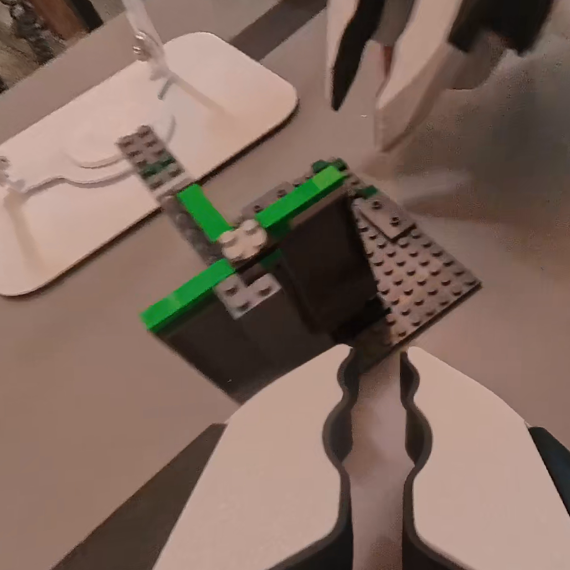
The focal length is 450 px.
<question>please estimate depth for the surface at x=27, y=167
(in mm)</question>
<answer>387 millimeters</answer>
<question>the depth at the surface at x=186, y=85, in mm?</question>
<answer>390 millimeters</answer>
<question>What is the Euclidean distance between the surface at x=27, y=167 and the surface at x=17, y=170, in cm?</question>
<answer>0.8 centimeters</answer>
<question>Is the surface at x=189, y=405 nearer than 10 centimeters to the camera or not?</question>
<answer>no</answer>
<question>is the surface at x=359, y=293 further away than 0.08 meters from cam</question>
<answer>yes</answer>
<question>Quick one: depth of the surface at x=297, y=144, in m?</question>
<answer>0.312 meters</answer>
